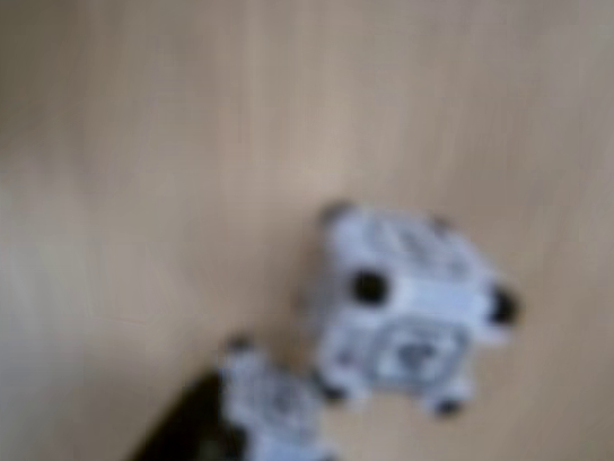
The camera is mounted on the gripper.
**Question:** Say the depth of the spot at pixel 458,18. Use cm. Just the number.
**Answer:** 11.1

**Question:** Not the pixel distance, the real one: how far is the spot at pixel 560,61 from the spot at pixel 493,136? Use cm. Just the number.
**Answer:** 3.6

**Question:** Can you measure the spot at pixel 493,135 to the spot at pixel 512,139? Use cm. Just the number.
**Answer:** 0.9

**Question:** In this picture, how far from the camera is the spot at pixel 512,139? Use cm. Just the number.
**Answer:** 13.2

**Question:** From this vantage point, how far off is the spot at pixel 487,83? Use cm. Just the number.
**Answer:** 12.1

